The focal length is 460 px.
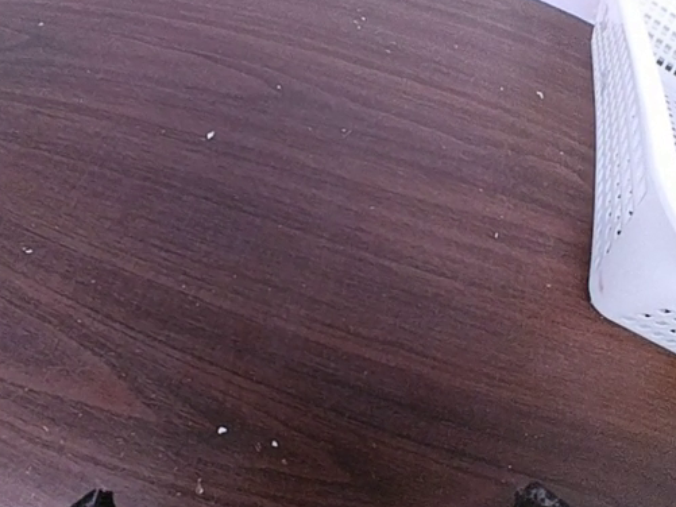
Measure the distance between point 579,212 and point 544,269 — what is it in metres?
0.05

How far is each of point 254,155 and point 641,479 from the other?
0.26 meters

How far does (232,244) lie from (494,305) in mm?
126

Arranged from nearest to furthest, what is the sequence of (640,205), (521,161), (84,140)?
(640,205) < (84,140) < (521,161)

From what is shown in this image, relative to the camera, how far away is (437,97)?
27.2 cm

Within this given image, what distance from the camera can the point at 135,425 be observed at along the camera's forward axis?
0.16 meters

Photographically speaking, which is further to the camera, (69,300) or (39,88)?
(39,88)

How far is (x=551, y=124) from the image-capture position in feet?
0.91

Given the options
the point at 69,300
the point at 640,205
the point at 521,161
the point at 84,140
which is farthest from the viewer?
the point at 521,161

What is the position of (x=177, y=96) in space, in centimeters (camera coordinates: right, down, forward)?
(-9.2, -9.3, 24.5)

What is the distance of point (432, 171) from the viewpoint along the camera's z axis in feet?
0.79

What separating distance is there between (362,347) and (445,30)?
24.9cm

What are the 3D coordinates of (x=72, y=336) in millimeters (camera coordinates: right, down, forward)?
(-116, 36, 175)

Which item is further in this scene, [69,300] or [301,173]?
[301,173]

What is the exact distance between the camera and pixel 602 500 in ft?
0.56

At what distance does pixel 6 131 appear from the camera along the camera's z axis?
22.1 centimetres

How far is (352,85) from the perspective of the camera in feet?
0.87

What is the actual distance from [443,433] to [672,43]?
39.4cm

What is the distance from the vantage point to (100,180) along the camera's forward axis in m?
0.21

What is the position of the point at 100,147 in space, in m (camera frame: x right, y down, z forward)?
(-0.129, -0.059, 0.223)

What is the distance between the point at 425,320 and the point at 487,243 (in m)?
0.06

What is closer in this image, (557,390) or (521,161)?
(557,390)

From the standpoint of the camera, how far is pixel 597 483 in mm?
175
